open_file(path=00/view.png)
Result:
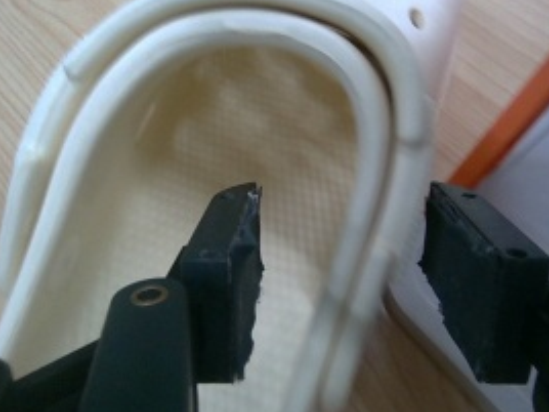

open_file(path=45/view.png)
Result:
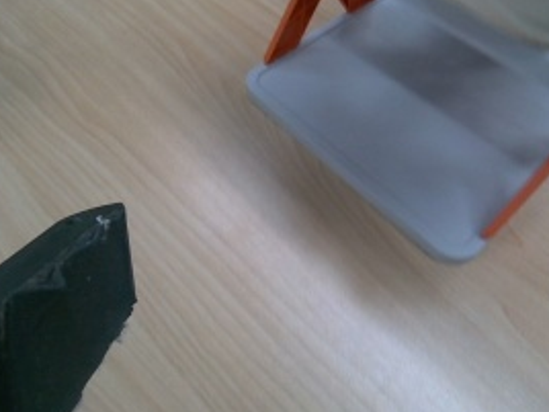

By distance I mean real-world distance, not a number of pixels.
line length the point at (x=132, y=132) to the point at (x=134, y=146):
0.6 inches
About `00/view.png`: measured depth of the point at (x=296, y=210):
6.5 inches
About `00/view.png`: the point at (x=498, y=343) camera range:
2.9 inches
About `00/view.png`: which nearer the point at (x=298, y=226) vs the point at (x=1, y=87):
the point at (x=298, y=226)
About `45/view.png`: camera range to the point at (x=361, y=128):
14.4 inches
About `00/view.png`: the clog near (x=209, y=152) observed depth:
6.4 inches
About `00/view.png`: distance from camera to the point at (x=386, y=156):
3.5 inches
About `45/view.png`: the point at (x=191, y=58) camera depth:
16.6 inches
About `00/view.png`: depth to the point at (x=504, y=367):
3.0 inches
